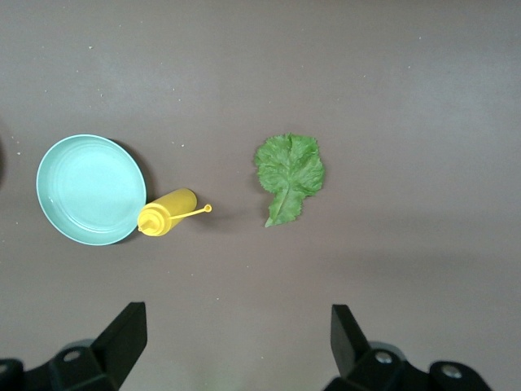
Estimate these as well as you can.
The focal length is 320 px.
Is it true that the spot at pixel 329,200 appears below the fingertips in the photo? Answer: No.
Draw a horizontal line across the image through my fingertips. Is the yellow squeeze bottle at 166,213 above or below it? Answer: The yellow squeeze bottle at 166,213 appears above the fingertips in the image.
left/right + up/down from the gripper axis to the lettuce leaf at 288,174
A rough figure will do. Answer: The offset is 6cm right and 5cm up.
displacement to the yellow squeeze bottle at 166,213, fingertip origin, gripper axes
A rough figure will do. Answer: 12cm left, 0cm up and 27cm forward to get there.
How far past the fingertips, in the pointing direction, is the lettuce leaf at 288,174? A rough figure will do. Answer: It's 38cm.
